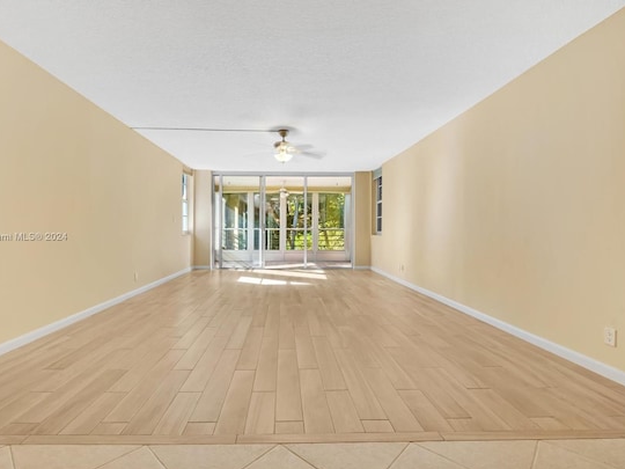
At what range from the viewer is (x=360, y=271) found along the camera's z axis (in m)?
8.19

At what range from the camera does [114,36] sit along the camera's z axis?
2.48m

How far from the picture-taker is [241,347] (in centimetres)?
276

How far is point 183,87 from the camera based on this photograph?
3.38 metres

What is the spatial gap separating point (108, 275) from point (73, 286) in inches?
28.4

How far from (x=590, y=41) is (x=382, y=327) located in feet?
9.24

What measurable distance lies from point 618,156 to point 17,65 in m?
4.55

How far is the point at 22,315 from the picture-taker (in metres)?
2.68

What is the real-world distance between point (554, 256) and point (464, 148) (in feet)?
6.08

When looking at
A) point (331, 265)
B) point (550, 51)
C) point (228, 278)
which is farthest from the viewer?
point (331, 265)

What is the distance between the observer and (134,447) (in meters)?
1.46

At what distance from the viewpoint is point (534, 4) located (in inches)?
91.2

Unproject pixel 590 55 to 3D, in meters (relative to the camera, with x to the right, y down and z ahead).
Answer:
(2.00, -1.30, 2.62)

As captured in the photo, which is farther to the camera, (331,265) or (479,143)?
(331,265)

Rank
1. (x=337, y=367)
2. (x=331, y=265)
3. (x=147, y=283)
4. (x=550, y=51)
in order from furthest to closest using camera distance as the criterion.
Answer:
1. (x=331, y=265)
2. (x=147, y=283)
3. (x=550, y=51)
4. (x=337, y=367)

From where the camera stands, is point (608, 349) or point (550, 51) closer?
point (608, 349)

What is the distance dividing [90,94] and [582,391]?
4.93m

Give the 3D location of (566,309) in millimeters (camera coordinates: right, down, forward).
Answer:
(1951, 583, 2758)

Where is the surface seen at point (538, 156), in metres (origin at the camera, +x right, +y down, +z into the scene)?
(1.93, -0.67, 3.07)

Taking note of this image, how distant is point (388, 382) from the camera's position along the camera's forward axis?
219 centimetres

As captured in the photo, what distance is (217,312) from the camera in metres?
3.96

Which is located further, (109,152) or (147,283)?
(147,283)

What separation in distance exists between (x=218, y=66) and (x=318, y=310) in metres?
2.82
